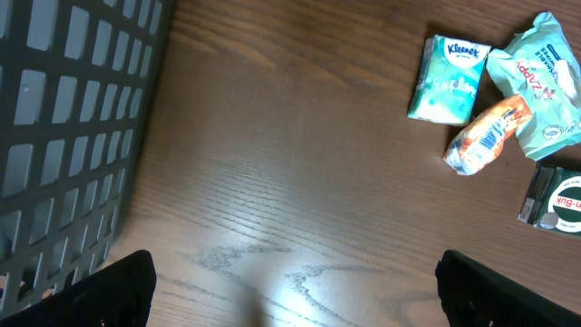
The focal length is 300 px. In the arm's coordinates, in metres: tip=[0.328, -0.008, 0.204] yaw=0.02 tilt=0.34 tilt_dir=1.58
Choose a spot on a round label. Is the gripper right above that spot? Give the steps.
Round label: pixel (556, 199)
Going straight down, the gripper lands at: (291, 173)
Error right in the picture ≈ 0.255 m
Error up in the picture ≈ -0.020 m
Picture right, in the arm's axes = (cos(yaw), sin(yaw)) = (cos(0.02), sin(0.02)) = (1.000, 0.020)
Picture up, in the arm's axes = (-sin(yaw), cos(yaw)) = (-0.020, 1.000)
Move = error right · picture right + error up · picture up = 0.255 · (1.000, 0.020) + (-0.020) · (-0.020, 1.000) = (0.255, -0.015) m
Target = tip + move = (0.328, -0.008) + (0.255, -0.015) = (0.583, -0.023) m
Distance to move = √(0.255² + (-0.015)²) = 0.255 m
Lined up (within 0.02 m)? 0.255 ≥ 0.02, so no
